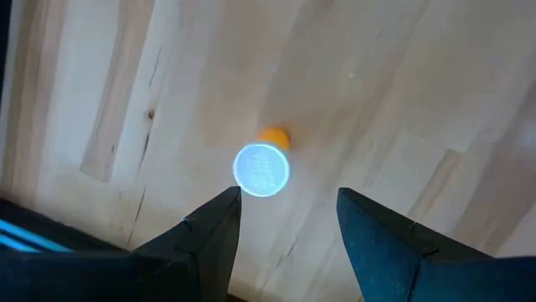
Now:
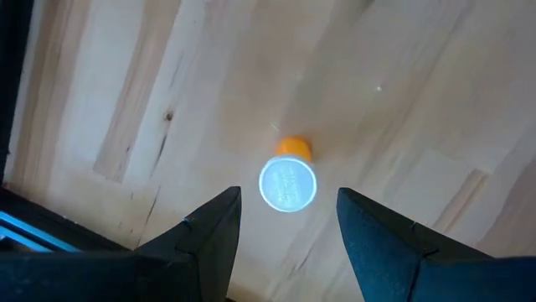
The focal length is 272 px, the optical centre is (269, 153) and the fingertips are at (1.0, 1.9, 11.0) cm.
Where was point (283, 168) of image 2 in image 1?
[256, 154]
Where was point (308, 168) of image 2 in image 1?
[280, 153]
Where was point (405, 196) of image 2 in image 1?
[385, 179]
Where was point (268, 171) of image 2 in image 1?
[241, 157]
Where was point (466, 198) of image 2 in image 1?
[442, 179]
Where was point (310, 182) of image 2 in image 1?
[282, 167]
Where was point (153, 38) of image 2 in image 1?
[130, 36]
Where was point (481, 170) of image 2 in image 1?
[454, 150]
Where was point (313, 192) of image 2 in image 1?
[286, 176]
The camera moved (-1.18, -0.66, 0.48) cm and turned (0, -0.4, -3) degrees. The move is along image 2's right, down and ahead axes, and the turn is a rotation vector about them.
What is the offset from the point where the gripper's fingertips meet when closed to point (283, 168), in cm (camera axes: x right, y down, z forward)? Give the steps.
In image 1: (256, 154)
Lens distortion: small
Without the rotation = (256, 154) rotated by (0, 0.4, 3) degrees = (258, 153)
Shift in x = 258 - 283 = -25 px
Pixels from centre = 258 - 269 = -11 px
Depth = (focal length * move right - pixels from centre * move ahead) / shift = (272 * (-1.18) - (-11) * 0.48) / (-25) = (-320.96 - (-5.28)) / (-25) = -315.68 / (-25) = 12.6 cm
Right of the camera = (x - centre x) * depth / focal length = (283 - 269) * 12.6 / 272 = 0.6 cm
Down from the camera = (y - centre y) * depth / focal length = (168 - 153) * 12.6 / 272 = 0.7 cm
From the fingertips = (right, down, depth) - fingertips = (0.6, 0.7, 12.6) - (1.0, 1.9, 11.0) = (-0.4, -1.2, 1.6) cm
Between the fingers? no
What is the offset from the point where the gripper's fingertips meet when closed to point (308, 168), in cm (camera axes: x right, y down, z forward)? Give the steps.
In image 1: (280, 153)
Lens distortion: small
Without the rotation = (280, 153) rotated by (0, 0.4, 3) degrees = (282, 154)
Shift in x = 282 - 308 = -26 px
Pixels from centre = 282 - 269 = 13 px
Depth = (focal length * move right - pixels from centre * move ahead) / shift = (272 * (-1.18) - 13 * 0.48) / (-26) = (-320.96 - 6.24) / (-26) = -327.2 / (-26) = 12.6 cm
Right of the camera = (x - centre x) * depth / focal length = (308 - 269) * 12.6 / 272 = 1.8 cm
Down from the camera = (y - centre y) * depth / focal length = (168 - 153) * 12.6 / 272 = 0.7 cm
From the fingertips = (right, down, depth) - fingertips = (1.8, 0.7, 12.6) - (1.0, 1.9, 11.0) = (0.8, -1.2, 1.6) cm
Between the fingers? no
